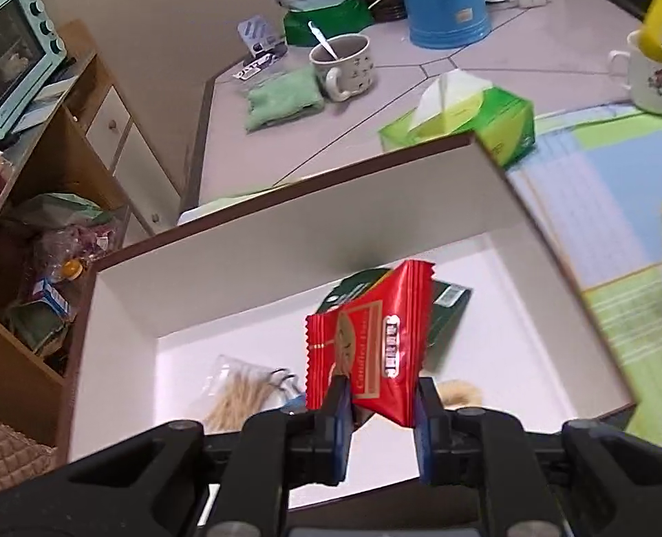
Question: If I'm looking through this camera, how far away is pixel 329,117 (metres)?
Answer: Estimated at 0.687 m.

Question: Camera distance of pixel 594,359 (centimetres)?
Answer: Pixel 594,359 sits about 25.8 cm away.

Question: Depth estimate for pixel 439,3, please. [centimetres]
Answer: I'd estimate 68.0 cm.

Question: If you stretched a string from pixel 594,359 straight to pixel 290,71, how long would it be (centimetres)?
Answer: ~70.4 cm

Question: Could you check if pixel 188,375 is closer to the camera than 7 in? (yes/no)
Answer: No

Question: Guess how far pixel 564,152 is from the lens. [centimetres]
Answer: It's roughly 50.2 cm from the lens.

